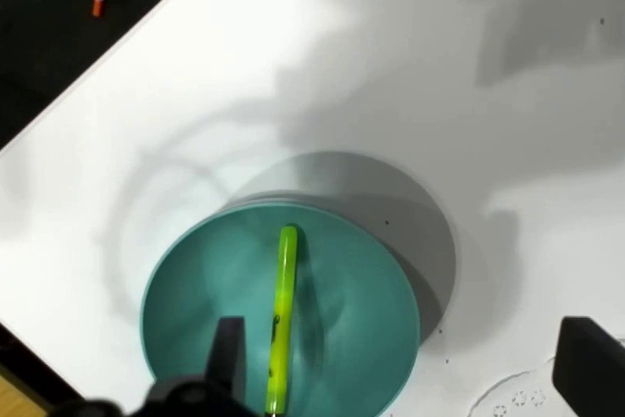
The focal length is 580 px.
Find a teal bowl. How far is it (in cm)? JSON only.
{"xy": [353, 346], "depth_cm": 41.1}
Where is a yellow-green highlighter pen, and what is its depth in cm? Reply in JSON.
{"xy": [287, 236], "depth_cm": 38.9}
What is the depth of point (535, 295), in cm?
42.0
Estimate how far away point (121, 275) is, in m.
0.40
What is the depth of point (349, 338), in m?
0.41
